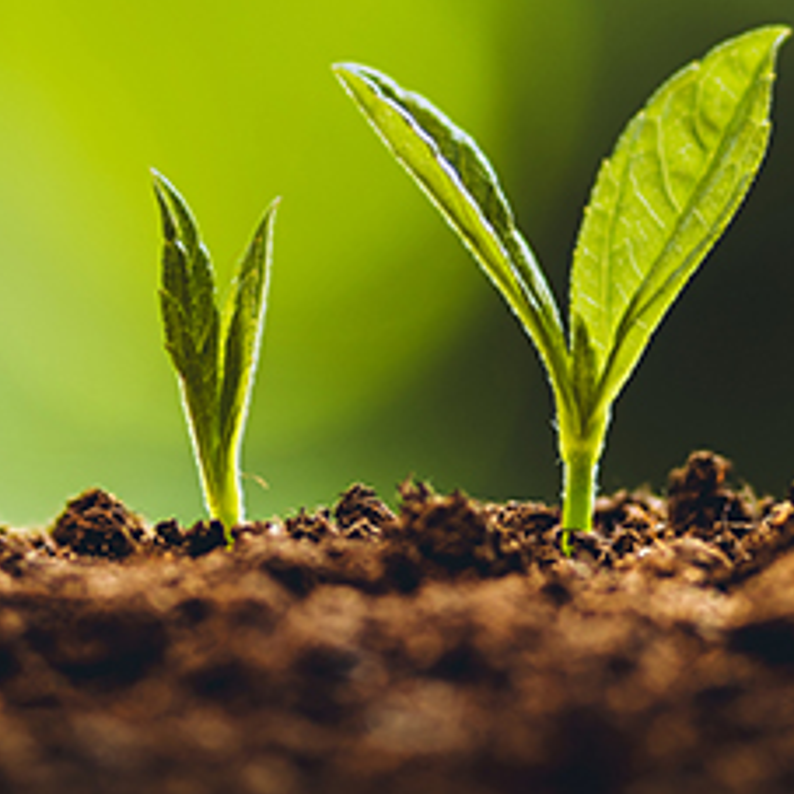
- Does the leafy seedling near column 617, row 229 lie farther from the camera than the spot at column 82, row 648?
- yep
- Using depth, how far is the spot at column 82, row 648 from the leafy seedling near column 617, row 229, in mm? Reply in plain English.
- The 3D distance between the spot at column 82, row 648 and the leafy seedling near column 617, row 229 comes to 60 millimeters.
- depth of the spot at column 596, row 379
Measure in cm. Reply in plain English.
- The estimated depth of the spot at column 596, row 379 from the camera is 19.1 centimeters.
